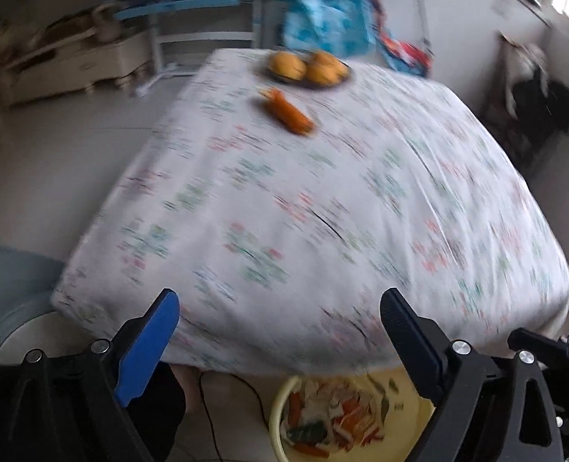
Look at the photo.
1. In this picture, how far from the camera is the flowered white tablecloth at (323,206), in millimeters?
208 millimeters
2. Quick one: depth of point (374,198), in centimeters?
22.1 centimeters
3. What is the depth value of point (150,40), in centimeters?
104.6 centimeters
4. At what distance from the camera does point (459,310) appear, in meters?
0.162 meters
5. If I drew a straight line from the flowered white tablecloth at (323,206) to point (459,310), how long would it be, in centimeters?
13.5 centimeters
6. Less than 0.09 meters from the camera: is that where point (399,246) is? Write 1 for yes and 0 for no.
0
